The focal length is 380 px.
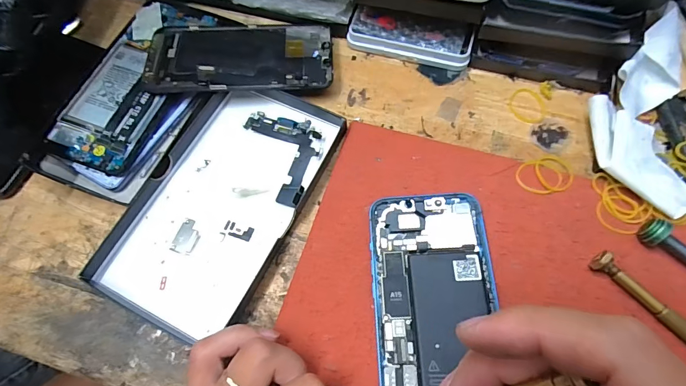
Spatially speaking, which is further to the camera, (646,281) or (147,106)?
(147,106)

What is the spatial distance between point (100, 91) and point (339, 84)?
0.179 meters

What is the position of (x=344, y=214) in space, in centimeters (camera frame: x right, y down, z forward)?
(0.1, 1.4, 25.7)

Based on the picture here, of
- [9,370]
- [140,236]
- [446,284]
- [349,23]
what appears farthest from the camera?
[9,370]

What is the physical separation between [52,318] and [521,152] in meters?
0.334

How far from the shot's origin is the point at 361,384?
217 millimetres

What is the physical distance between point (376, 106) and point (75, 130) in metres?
0.224

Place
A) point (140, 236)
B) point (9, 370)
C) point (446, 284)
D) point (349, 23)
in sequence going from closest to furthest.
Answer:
point (446, 284)
point (140, 236)
point (349, 23)
point (9, 370)

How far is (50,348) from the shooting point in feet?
0.776

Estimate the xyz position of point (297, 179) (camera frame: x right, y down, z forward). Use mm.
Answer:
(-32, -9, 272)

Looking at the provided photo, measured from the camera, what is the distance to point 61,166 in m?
0.278

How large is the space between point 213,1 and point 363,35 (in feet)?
0.426

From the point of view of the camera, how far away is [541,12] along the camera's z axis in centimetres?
25.4

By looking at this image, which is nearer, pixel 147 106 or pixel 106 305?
pixel 106 305

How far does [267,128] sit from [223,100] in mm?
42

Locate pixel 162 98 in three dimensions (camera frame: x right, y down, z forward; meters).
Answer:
(-0.135, -0.071, 0.284)

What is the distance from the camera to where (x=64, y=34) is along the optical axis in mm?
322

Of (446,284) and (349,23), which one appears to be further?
(349,23)

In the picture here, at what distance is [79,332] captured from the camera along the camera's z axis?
0.784 ft

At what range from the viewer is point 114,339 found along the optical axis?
23.7cm

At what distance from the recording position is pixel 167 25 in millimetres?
310

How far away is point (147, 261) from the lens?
0.251 metres

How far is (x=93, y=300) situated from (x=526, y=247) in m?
0.282
